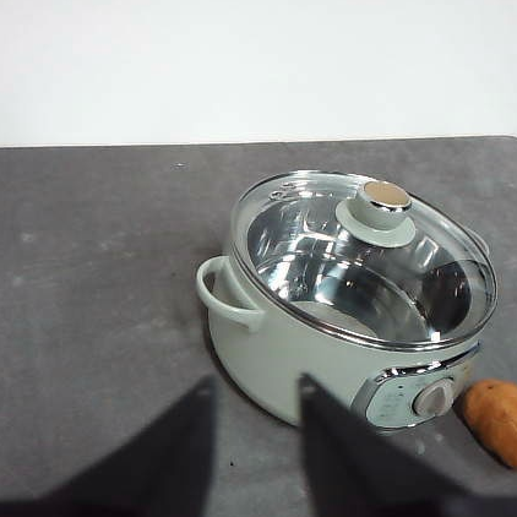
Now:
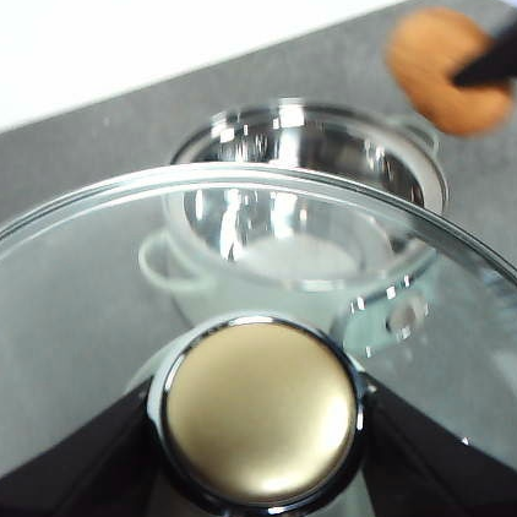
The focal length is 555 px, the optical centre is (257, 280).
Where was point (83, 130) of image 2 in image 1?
[158, 165]
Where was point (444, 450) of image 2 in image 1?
on the gripper
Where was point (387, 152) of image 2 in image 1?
[441, 249]
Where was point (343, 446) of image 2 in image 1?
moved
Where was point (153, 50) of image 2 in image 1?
[239, 116]
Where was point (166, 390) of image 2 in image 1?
moved
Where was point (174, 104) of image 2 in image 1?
[244, 166]
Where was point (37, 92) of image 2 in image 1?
[127, 122]
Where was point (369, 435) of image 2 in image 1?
on the gripper
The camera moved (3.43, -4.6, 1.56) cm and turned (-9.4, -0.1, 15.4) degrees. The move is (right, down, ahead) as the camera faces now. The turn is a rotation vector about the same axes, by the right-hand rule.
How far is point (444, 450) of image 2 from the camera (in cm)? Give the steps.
In image 1: it moves with the camera, so can't triangulate
Depth ≈ 9.2 cm
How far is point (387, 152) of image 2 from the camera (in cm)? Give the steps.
In image 1: (441, 249)
Lens distortion: small
Without the rotation = (441, 249) rotated by (9.4, 0.1, -15.4) degrees = (420, 107)
Shift in y = 107 − 152 = -45 px
Pixels from centre = 107 − 280 = -173 px
Depth = (focal length × move down − pixels from centre × move ahead) ÷ shift = (555 × (-4.6) − (-173) × 1.56) ÷ (-45) = (-2553 − (-269.88)) ÷ (-45) = -2283.12 ÷ (-45) = 50.7 cm
